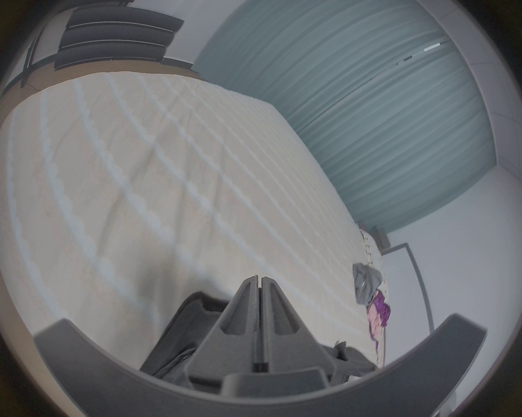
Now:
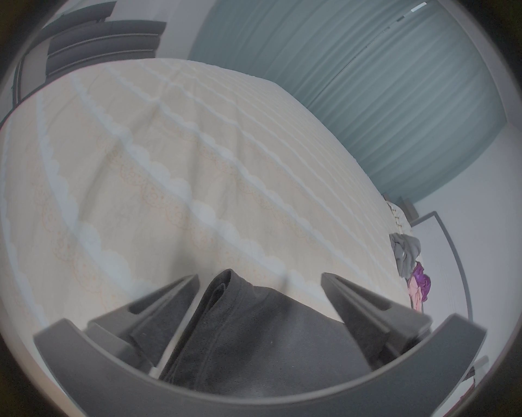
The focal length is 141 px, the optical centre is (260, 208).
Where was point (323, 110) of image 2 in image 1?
[314, 137]
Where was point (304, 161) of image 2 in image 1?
[275, 201]
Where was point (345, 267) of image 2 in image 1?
[293, 296]
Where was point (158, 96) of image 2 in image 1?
[154, 134]
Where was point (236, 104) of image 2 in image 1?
[224, 142]
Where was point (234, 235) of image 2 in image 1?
[203, 270]
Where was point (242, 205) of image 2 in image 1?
[211, 248]
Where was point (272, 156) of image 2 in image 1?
[244, 201]
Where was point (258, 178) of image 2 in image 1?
[228, 224]
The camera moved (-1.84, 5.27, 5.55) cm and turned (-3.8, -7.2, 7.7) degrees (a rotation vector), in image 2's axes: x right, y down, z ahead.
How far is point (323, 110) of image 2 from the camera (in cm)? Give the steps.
Match in image 1: (314, 137)
Lens distortion: too large to triangulate
Depth ≈ 111.0 cm
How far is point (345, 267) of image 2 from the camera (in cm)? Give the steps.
Match in image 1: (293, 296)
Lens distortion: too large to triangulate
Depth ≈ 19.5 cm
